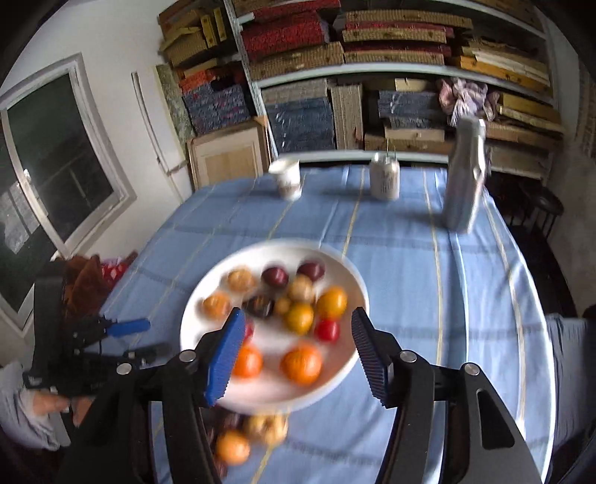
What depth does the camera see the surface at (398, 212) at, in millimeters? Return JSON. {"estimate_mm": 426}
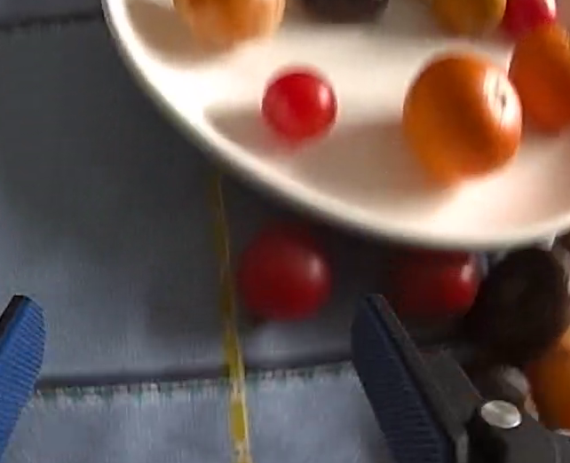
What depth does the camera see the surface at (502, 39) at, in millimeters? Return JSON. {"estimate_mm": 254}
